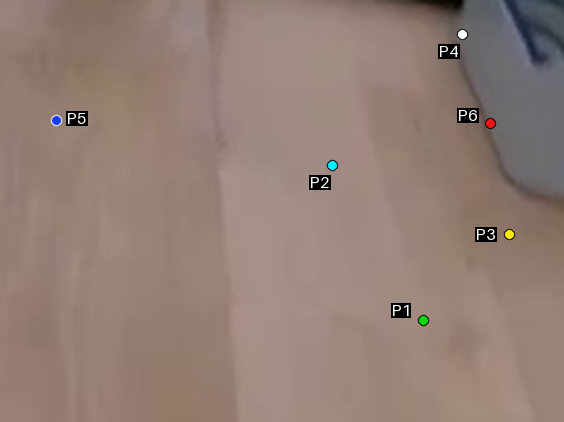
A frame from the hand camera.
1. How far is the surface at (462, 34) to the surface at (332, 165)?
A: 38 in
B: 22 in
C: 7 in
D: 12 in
C
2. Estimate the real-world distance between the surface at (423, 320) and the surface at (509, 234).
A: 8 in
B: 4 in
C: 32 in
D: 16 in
B
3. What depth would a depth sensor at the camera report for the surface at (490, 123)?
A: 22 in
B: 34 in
A
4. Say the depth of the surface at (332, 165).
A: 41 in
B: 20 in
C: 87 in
B
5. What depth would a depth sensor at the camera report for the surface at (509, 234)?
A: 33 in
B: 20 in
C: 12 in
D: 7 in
B
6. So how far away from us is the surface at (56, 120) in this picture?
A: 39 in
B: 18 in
B
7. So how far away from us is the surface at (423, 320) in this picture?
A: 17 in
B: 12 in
A
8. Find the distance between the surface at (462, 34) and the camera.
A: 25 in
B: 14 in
A
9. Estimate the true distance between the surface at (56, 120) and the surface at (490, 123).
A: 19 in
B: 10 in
B
